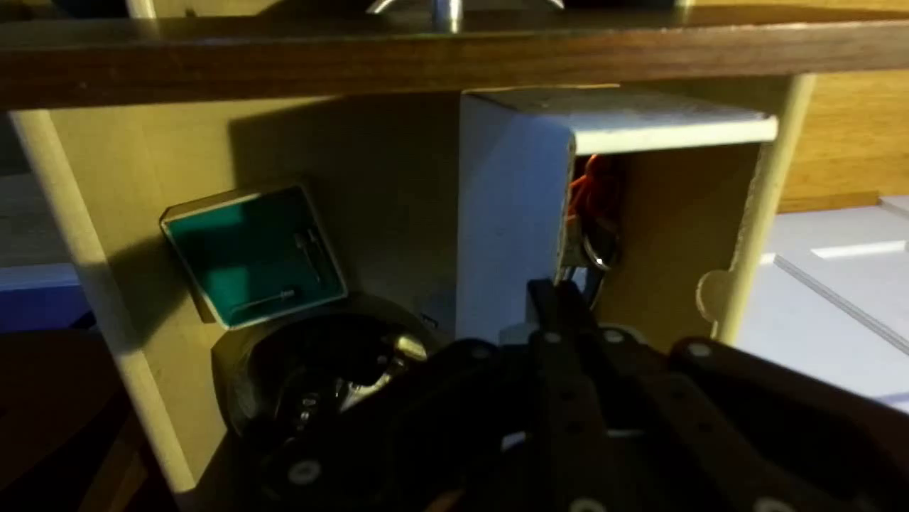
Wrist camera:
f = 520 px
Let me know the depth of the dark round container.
31.4 cm

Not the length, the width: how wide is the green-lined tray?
7.3 cm

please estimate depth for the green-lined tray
27.8 cm

